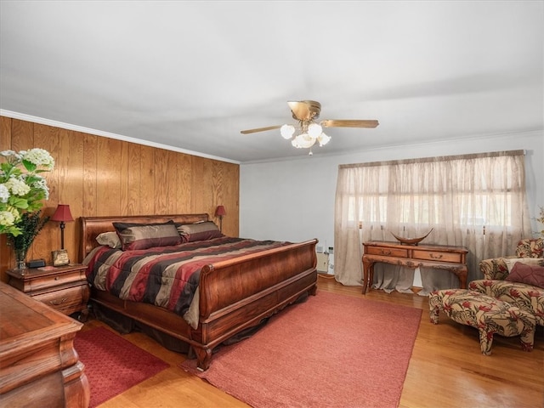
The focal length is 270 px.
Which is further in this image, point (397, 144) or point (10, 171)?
point (397, 144)

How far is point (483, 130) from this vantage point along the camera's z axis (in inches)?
139

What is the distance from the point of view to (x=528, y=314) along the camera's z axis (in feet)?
8.12

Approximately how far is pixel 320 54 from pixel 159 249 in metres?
2.84

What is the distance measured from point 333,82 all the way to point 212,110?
1.28m

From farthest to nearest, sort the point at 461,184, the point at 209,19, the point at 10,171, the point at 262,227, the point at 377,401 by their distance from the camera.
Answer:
the point at 262,227, the point at 461,184, the point at 377,401, the point at 209,19, the point at 10,171

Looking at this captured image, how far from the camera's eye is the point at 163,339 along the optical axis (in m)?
2.56

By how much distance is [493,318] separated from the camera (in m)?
2.44

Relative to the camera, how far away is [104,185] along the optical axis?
376 centimetres

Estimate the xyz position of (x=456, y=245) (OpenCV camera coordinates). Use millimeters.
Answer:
(2683, 601, 3975)

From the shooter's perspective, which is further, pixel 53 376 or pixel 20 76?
pixel 20 76

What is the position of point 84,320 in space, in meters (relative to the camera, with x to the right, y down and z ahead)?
(-2.13, 1.33, 3.10)

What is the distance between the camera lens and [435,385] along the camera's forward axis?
2.05 meters

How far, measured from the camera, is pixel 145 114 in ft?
9.80

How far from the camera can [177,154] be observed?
4727mm

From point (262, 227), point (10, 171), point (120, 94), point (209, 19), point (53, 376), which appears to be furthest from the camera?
point (262, 227)

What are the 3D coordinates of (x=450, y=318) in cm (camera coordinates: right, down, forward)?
(204, 131, 312)

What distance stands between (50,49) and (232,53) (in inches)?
46.2

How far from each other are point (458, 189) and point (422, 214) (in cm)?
61

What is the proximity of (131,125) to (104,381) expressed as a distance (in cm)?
272

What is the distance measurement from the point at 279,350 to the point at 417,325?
1.66m

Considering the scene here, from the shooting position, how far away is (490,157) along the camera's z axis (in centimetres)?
377

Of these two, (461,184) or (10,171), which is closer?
(10,171)
